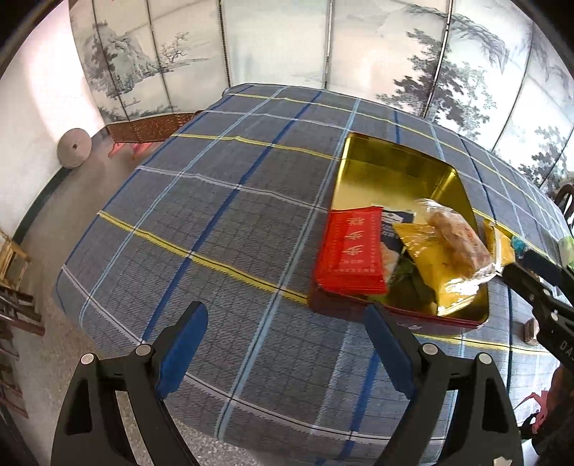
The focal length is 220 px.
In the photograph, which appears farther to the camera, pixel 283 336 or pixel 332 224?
pixel 332 224

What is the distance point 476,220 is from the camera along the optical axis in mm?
182

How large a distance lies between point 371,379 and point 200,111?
4.716ft

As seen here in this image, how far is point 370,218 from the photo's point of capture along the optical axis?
20.2 cm

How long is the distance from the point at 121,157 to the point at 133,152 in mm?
144

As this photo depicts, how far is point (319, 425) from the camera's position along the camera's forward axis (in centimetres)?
13.1

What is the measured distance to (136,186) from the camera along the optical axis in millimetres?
281

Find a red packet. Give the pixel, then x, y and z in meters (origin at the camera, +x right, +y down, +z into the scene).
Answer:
(350, 251), at (0.054, 0.006, 0.181)

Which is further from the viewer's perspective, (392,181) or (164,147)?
(164,147)

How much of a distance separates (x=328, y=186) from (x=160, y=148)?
31.4 centimetres

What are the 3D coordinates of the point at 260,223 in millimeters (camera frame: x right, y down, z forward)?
(-28, -22, 238)

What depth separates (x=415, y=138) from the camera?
36.5cm

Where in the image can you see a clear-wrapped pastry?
(457, 240)

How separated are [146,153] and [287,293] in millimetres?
1856

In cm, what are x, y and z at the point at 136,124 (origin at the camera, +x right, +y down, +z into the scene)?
(-115.5, -91.9, 123.4)

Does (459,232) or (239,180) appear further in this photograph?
(239,180)

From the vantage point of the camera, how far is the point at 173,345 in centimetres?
7.1

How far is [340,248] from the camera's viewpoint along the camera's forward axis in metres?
0.19

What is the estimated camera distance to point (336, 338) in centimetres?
17.3

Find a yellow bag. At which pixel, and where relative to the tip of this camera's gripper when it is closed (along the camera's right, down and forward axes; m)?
(431, 258), offset (0.119, -0.023, 0.023)
